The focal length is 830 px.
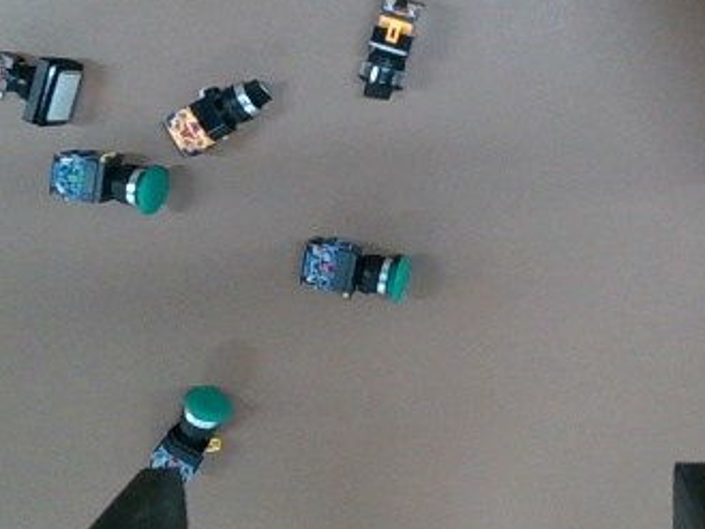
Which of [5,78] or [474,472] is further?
[474,472]

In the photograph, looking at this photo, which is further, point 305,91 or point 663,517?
point 663,517

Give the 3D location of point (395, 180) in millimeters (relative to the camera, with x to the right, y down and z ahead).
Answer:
(34, -66, 645)

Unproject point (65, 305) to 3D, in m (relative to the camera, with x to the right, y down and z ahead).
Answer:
(-0.227, 0.030, 0.716)

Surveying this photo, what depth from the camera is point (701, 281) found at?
0.629 meters

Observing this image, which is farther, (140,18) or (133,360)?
(133,360)

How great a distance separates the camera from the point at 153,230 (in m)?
0.687

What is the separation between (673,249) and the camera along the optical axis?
62.6 cm

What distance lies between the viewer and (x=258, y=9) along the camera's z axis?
62.6 cm

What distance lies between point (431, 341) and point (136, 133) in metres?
0.283

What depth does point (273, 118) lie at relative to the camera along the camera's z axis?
0.647 metres

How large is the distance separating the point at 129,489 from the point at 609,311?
1.811 ft

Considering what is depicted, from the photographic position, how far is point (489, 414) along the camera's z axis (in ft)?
2.257

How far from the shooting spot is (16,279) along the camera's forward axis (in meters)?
0.716

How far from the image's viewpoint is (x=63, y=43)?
2.155ft

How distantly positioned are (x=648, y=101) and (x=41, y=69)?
44.9 cm

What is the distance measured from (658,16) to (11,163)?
0.513 m

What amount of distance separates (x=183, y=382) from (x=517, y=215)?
0.306 m

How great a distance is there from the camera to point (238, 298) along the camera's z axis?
0.692 m

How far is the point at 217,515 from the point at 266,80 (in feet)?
1.213

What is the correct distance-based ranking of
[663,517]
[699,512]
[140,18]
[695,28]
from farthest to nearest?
1. [663,517]
2. [140,18]
3. [695,28]
4. [699,512]

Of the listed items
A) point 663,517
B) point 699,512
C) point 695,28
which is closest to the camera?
point 699,512

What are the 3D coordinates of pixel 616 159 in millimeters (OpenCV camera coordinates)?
(202, -80, 614)
